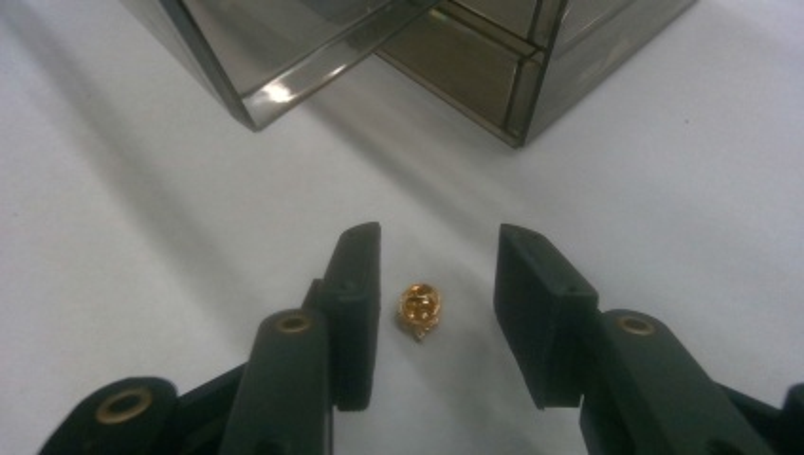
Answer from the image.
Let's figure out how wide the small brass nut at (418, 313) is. 1.4 cm
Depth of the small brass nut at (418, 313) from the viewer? 10.8 cm
